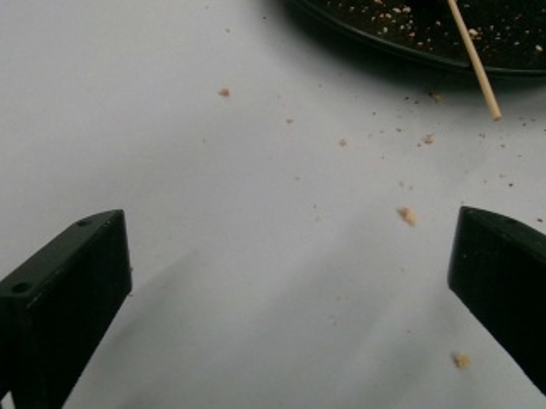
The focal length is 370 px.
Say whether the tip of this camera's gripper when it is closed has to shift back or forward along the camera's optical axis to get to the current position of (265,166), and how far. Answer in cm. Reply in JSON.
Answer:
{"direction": "forward", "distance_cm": 3.0}

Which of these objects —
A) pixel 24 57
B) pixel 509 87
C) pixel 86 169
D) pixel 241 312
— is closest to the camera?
pixel 241 312

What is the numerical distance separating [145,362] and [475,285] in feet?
0.287

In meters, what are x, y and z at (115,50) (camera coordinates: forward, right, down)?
(0.173, -0.076, -0.074)

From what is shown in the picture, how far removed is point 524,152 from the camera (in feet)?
0.532

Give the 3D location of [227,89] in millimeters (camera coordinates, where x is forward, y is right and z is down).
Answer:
(165, -20, -52)

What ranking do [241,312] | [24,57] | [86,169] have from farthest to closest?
[24,57] → [86,169] → [241,312]

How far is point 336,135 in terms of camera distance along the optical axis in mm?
157

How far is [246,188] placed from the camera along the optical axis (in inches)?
5.42

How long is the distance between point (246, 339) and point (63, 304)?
0.192ft

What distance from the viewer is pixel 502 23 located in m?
0.199

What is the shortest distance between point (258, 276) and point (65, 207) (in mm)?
72

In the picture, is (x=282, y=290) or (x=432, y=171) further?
(x=432, y=171)

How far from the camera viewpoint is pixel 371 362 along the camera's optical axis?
109 millimetres

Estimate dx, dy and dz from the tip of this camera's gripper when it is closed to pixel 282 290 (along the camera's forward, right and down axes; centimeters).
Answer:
(0.4, 0.0, 2.0)

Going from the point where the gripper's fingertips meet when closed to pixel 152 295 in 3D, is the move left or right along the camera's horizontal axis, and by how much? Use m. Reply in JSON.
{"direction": "left", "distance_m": 0.040}

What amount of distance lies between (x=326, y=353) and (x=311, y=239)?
0.037 meters

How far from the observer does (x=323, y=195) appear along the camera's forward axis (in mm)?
140

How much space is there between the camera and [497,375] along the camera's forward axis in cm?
11.1

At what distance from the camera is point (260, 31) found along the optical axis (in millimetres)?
192

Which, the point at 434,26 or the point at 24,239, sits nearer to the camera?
the point at 24,239

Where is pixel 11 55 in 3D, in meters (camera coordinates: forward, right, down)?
(0.165, -0.122, -0.070)

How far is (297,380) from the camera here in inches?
4.11

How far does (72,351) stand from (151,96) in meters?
0.120

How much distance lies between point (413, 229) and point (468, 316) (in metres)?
0.033

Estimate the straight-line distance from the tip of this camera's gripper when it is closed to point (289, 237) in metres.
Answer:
0.015
